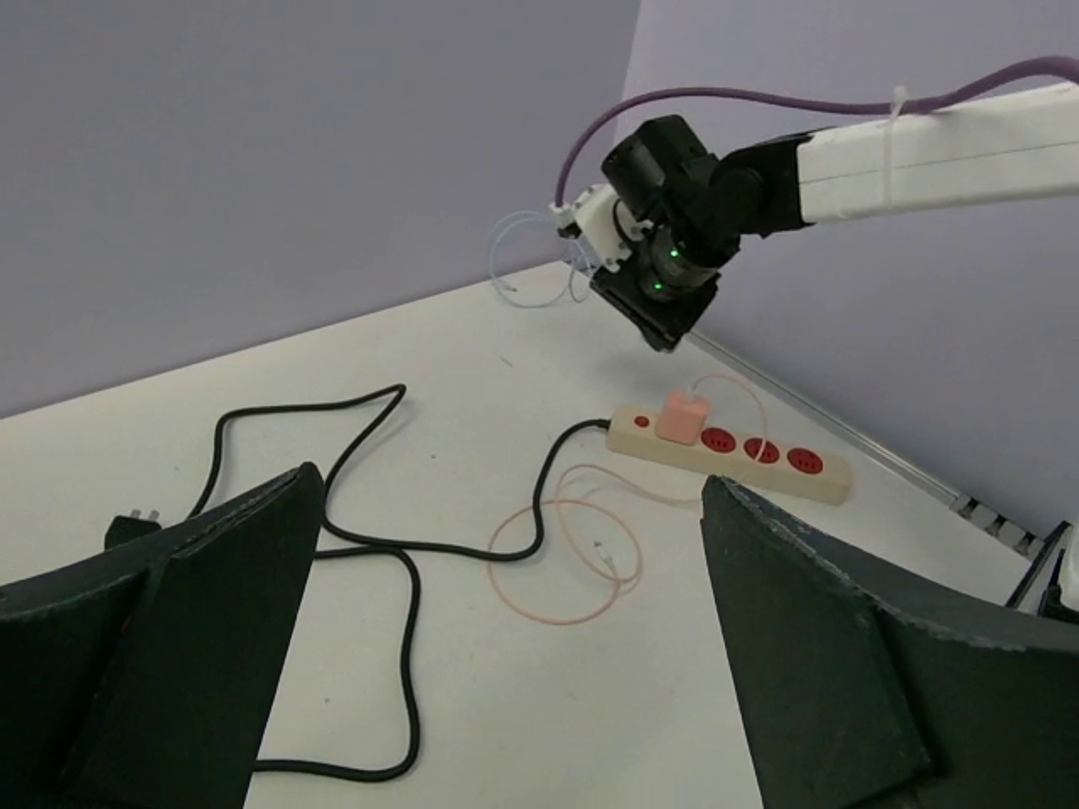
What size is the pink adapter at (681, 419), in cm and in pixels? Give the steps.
Real size: about 5.0 cm
Endpoints: (675, 443), (688, 396)
Size in the image = sqrt((688 - 675)^2 + (443 - 396)^2) = 49 px
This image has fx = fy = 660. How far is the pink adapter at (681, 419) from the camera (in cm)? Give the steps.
Depth = focal length * real size / size in the image = 660 * 5.0 / 49 = 67.3 cm
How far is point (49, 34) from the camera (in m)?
0.482
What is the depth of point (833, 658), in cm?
8.4
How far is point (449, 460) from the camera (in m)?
0.645
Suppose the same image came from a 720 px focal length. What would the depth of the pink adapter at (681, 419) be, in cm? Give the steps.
Depth = focal length * real size / size in the image = 720 * 5.0 / 49 = 73.5 cm
